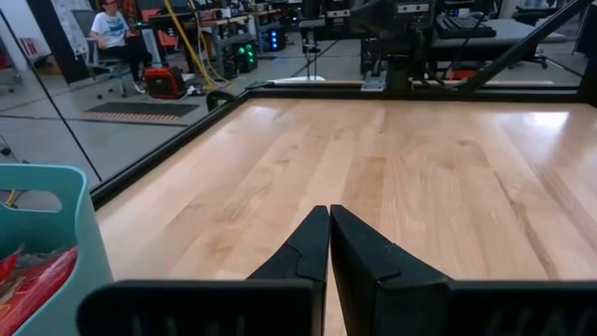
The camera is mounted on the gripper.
[request] Tell me how far into the scene the spot at (479, 237) sits, measured from the camera.
[reply] The spot at (479, 237) sits about 30cm away.
[request] How much greater is the camera distance to the spot at (460, 91) than to the spot at (229, 228)?
[reply] Depth difference is 31cm.
[request] distance from camera to the spot at (478, 231)?
[reply] Its depth is about 30cm.
[request] Estimate the real-world distance between the spot at (493, 143) and the spot at (334, 293).
[reply] 38cm
